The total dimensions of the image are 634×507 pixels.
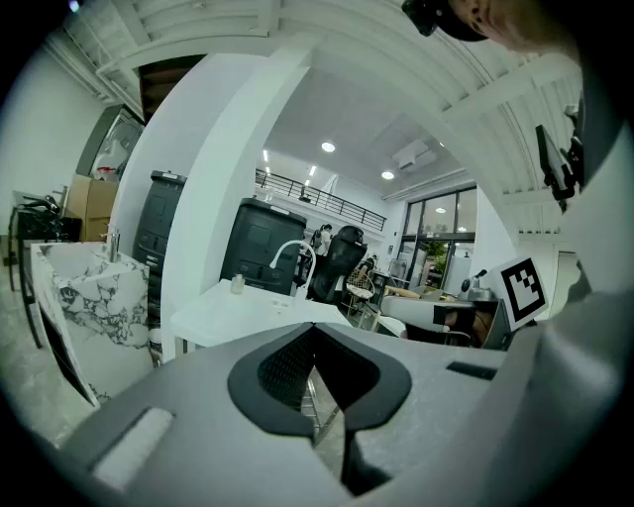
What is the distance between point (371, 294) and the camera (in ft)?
6.082

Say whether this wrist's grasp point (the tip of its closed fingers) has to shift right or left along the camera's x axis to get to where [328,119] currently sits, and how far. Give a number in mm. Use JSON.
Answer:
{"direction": "right", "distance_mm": 398}

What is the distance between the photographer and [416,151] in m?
4.240

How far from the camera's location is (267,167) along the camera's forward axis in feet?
19.178

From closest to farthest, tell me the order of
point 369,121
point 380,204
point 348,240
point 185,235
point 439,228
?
point 185,235
point 348,240
point 369,121
point 439,228
point 380,204

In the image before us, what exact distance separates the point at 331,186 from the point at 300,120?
3131 millimetres

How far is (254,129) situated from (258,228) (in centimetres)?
61.1

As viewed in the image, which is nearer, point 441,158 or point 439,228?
point 441,158

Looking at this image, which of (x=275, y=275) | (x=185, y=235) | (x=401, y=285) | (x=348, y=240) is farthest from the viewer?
(x=401, y=285)

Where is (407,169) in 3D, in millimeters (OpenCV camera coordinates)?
(3868, -3488, 5335)

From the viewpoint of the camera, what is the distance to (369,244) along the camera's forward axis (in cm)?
729.0

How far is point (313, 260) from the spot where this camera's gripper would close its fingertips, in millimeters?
692

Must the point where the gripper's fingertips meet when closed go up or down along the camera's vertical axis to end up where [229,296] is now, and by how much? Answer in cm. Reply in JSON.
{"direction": "down", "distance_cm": 16.2}

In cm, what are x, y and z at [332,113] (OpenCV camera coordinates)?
(52.3, -464.4, 394.3)

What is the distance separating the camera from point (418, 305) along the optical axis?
145 millimetres

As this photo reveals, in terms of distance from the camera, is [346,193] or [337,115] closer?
[337,115]

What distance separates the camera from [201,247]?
1.819ft

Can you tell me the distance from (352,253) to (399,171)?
647.8cm

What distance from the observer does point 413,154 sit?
13.906 feet

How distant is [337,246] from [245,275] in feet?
2.713

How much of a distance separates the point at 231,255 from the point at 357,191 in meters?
7.233

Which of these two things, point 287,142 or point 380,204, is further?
point 380,204

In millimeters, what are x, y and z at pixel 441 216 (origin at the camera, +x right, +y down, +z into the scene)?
(5229, -1481, 5137)

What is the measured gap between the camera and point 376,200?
7.307 meters

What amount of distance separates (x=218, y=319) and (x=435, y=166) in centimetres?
713.5

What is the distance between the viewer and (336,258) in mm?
1421

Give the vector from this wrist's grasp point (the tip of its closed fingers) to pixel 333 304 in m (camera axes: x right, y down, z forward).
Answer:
(0.159, 0.483, 1.345)
